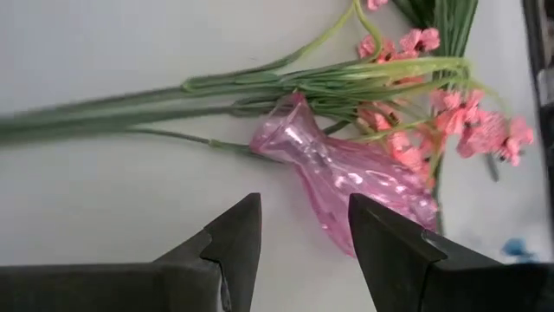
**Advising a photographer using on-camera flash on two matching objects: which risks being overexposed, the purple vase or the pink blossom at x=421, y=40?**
the purple vase

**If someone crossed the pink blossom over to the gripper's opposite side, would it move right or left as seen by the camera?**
left

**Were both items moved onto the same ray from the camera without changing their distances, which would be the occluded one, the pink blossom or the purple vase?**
the pink blossom

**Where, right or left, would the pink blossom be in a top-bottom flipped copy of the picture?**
right

